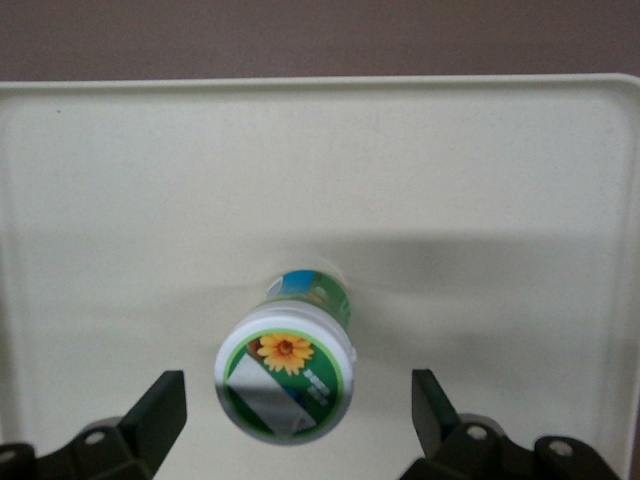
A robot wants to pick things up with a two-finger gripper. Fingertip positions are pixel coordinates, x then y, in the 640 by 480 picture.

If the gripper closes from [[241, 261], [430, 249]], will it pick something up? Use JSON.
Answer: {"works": false, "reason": "slips"}

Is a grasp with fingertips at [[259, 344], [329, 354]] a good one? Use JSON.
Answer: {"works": false, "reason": "too_narrow"}

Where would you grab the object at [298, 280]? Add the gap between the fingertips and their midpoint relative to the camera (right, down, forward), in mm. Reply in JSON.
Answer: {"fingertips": [[213, 323], [375, 374]], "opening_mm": 77, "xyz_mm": [-14, 49, 173]}

